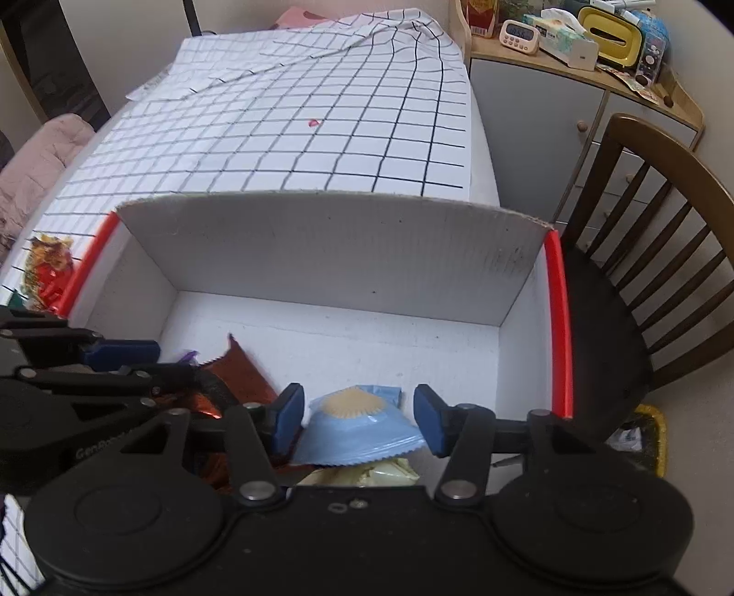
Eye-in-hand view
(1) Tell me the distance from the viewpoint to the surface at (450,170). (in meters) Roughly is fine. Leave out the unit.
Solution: 0.32
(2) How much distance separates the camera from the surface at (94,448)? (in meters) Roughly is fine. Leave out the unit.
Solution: 0.08
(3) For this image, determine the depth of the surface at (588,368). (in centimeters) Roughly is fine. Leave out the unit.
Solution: 51
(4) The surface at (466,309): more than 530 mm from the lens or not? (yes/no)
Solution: no
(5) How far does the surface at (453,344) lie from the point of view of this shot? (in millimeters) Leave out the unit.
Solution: 234
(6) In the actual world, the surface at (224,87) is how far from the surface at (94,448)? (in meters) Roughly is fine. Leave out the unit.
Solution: 0.65
